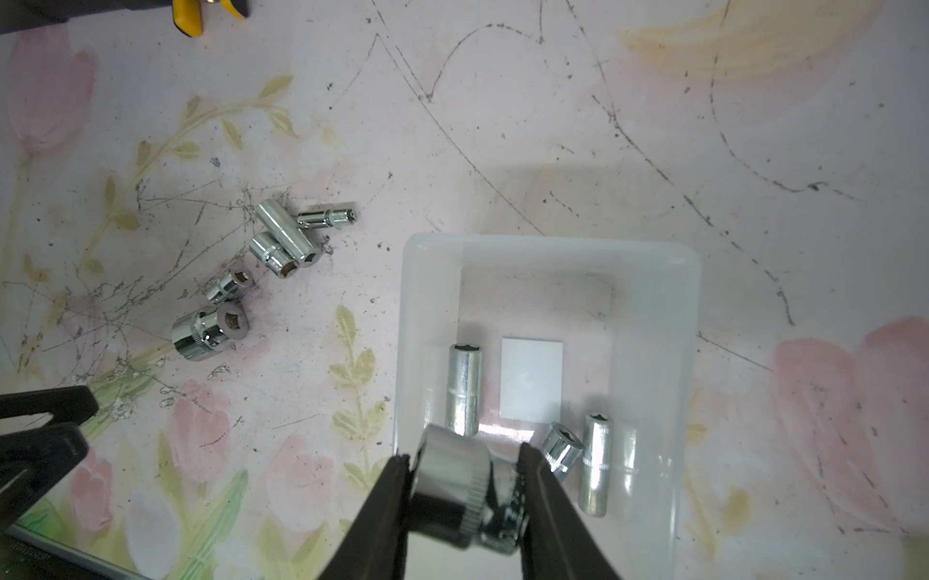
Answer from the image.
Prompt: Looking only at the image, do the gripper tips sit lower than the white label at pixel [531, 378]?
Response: Yes.

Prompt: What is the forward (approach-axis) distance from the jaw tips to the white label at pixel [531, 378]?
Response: 88mm.

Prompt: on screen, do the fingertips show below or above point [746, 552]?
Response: Above.

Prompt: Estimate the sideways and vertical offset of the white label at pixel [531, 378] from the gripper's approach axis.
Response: 42mm to the right, 46mm down.

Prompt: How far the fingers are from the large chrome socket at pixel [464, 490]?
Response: 16mm.

